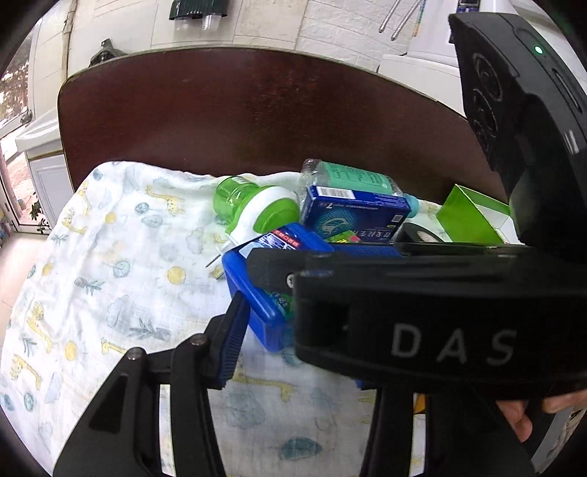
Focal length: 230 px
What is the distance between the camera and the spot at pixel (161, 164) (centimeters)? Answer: 22.1 cm from the camera.
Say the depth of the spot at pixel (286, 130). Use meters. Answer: About 0.218 m.
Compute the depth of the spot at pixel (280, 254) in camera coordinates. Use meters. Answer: 0.087 m.
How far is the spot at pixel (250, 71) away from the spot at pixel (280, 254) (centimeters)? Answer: Around 19.2 cm.
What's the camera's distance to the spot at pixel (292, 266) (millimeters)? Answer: 79 mm from the camera.
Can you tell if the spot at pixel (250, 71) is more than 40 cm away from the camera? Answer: No.
